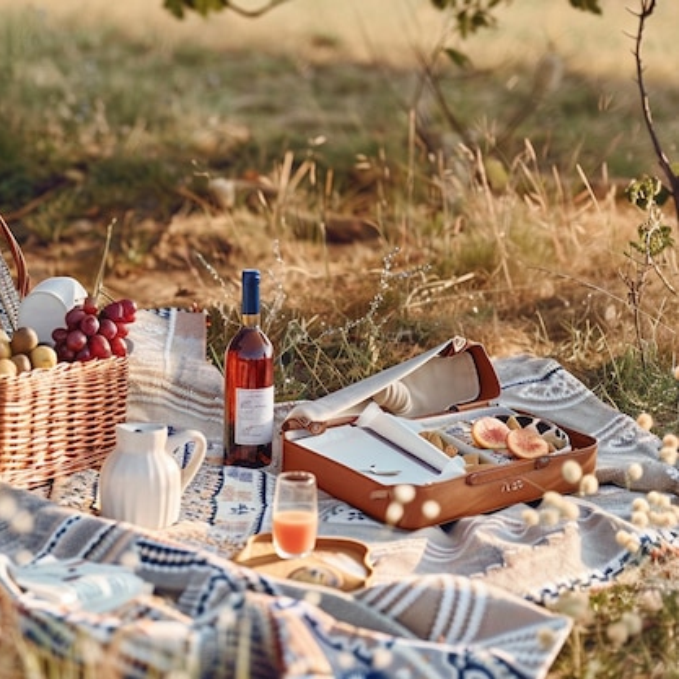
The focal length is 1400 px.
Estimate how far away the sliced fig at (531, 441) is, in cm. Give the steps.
Edges: (506, 444), (548, 444)
True size ≈ 12.1 cm
Apparent size = 548 − 506 = 42 px
Distance from the camera = focal length × true size / apparent size = 1400 × 12.1 / 42 = 403.3 cm
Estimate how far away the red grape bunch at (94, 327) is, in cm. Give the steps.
Edges: (52, 332), (128, 332)
True size ≈ 22.1 cm
Apparent size = 128 − 52 = 76 px
Distance from the camera = focal length × true size / apparent size = 1400 × 22.1 / 76 = 407.1 cm
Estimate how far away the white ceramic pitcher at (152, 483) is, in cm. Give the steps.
Edges: (163, 424), (136, 525)
True size ≈ 26.9 cm
Apparent size = √((163 − 136)² + (525 − 424)²) = 105 px
Distance from the camera = focal length × true size / apparent size = 1400 × 26.9 / 105 = 358.7 cm
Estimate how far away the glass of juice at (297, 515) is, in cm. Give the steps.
Edges: (293, 471), (293, 558)
True size ≈ 20.6 cm
Apparent size = 558 − 471 = 87 px
Distance from the camera = focal length × true size / apparent size = 1400 × 20.6 / 87 = 331.5 cm
